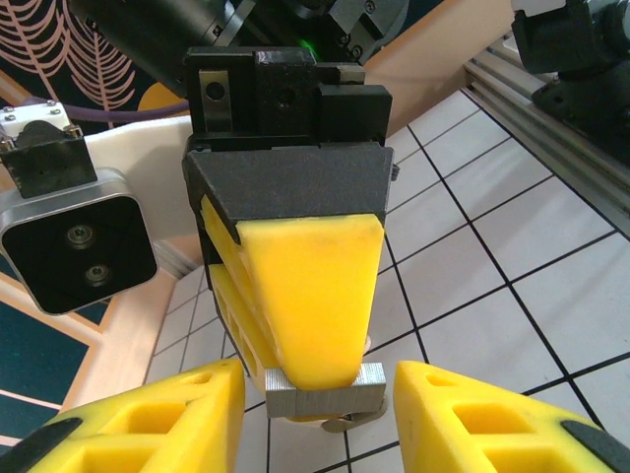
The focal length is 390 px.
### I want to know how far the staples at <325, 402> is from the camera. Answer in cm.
Approximately 8.8 cm

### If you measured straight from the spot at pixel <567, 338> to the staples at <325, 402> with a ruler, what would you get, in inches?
Approximately 11.7 in

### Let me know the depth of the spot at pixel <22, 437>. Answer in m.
Approximately 0.507 m

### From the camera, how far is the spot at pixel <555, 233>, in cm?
Approximately 36.9 cm

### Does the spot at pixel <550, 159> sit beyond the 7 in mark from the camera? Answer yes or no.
Yes

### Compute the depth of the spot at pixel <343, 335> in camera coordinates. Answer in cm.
Approximately 8.5 cm

